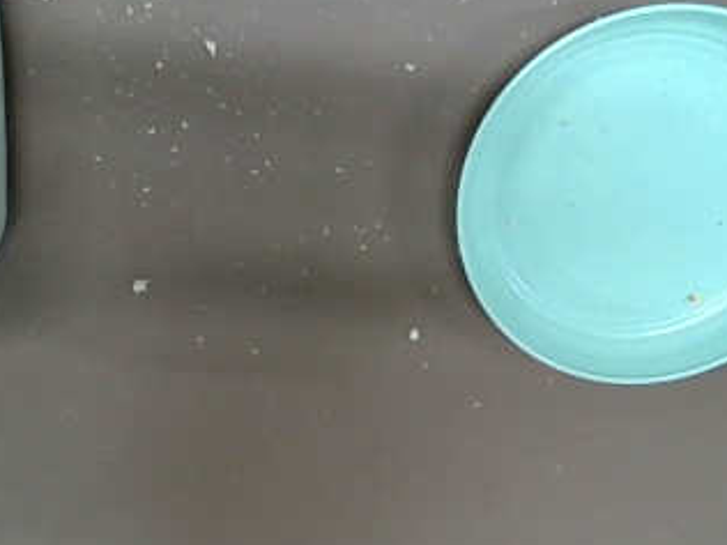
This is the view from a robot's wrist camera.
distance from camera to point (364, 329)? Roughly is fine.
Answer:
50 cm
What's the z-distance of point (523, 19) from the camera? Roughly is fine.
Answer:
43 cm
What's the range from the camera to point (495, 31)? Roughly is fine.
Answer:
44 cm
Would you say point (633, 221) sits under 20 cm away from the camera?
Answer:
no
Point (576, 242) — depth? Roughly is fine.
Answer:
47 cm
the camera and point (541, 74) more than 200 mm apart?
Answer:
yes
